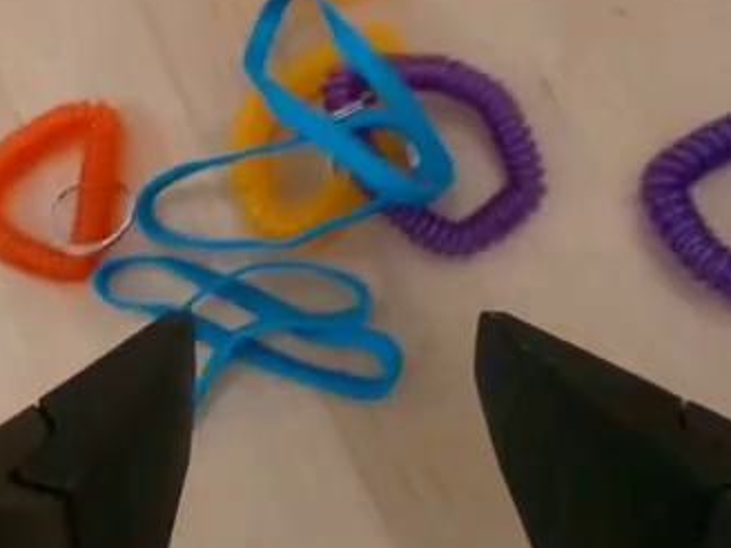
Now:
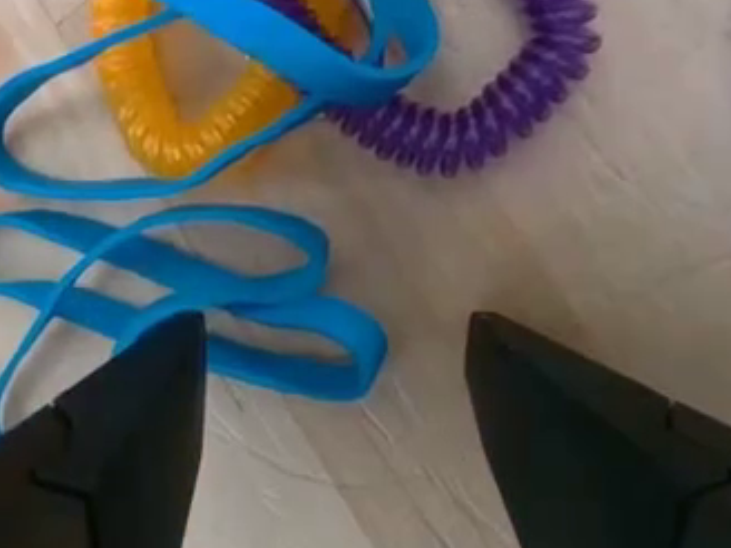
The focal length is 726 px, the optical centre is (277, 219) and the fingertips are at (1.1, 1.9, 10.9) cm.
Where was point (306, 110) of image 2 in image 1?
[373, 207]
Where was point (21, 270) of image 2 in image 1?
[150, 295]
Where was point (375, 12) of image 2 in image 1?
[420, 156]
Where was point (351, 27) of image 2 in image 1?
[404, 163]
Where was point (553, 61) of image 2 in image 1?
[520, 198]
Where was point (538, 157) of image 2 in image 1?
[504, 255]
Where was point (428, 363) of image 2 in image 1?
[428, 380]
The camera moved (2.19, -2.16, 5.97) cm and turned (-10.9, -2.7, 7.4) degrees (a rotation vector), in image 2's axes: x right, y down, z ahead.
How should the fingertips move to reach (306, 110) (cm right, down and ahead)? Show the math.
Same point in image 1: (373, 207)
Lens distortion: small
Without the rotation = (373, 207) rotated by (10.9, 2.7, -7.4) degrees = (399, 51)
Shift in x = 399 - 306 = 93 px
Pixels from centre = 399 - 277 = 122 px
Depth = (focal length · move right - pixels from centre · move ahead) / shift = (726 · 2.19 - 122 · 5.97) / 93 = (1589.94 - 728.34) / 93 = 861.6 / 93 = 9.3 cm
Right of the camera = (x - centre x) · depth / focal length = (306 - 277) · 9.3 / 726 = 0.4 cm
Down from the camera = (y - centre y) · depth / focal length = (110 - 219) · 9.3 / 726 = -1.4 cm
From the fingertips = (right, down, depth) - fingertips = (0.4, -1.4, 9.3) - (1.1, 1.9, 10.9) = (-0.7, -3.3, -1.6) cm
Would closing now pinch that exact spot? no
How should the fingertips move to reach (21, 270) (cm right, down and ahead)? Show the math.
Same point in image 1: (150, 295)
Lens distortion: small
Without the rotation = (150, 295) rotated by (10.9, 2.7, -7.4) degrees = (187, 170)
Shift in x = 187 - 21 = 166 px
Pixels from centre = 187 - 277 = -90 px
Depth = (focal length · move right - pixels from centre · move ahead) / shift = (726 · 2.19 - (-90) · 5.97) / 166 = (1589.94 - (-537.3)) / 166 = 2127.24 / 166 = 12.8 cm
Right of the camera = (x - centre x) · depth / focal length = (21 - 277) · 12.8 / 726 = -4.5 cm
Down from the camera = (y - centre y) · depth / focal length = (270 - 219) · 12.8 / 726 = 0.9 cm
From the fingertips = (right, down, depth) - fingertips = (-4.5, 0.9, 12.8) - (1.1, 1.9, 10.9) = (-5.6, -1.0, 1.9) cm
Would closing now pinch that exact spot? no
